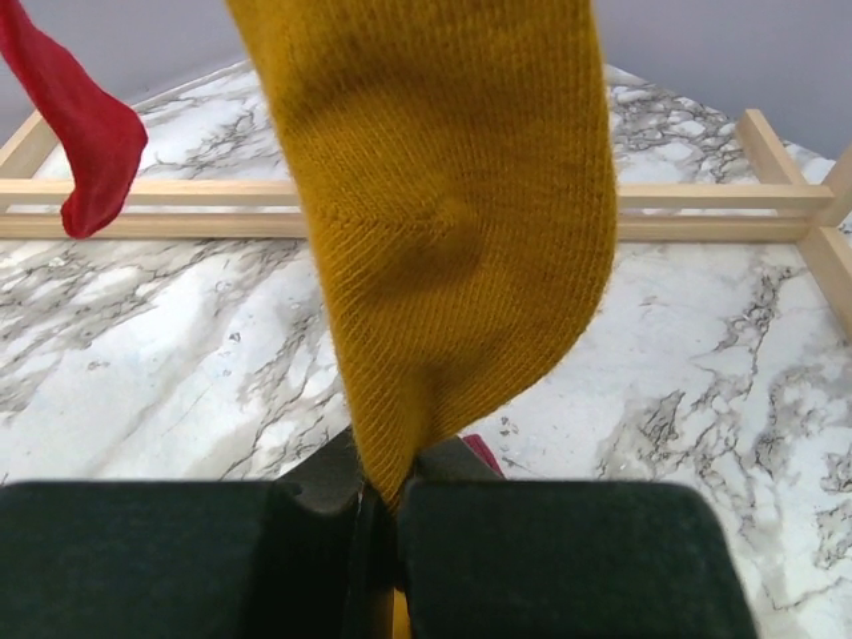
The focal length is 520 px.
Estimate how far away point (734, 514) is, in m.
0.255
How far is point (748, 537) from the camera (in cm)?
24.9
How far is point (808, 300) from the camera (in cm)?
33.9
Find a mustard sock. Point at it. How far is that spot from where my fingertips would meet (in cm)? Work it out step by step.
Where the fingertips would meet: pixel (406, 392), depth ≈ 14.9 cm
Mustard sock: pixel (442, 125), depth ≈ 6.9 cm
Forward = object depth − fingertip depth = 6.9 − 14.9 = -8.0 cm
Right of the fingertips ≈ 0.8 cm
Down from the fingertips ≈ -4.5 cm
Straight-line distance = √(forward² + right² + down²) = √((-8.0)² + 0.8² + (-4.5)²) = 9.2 cm
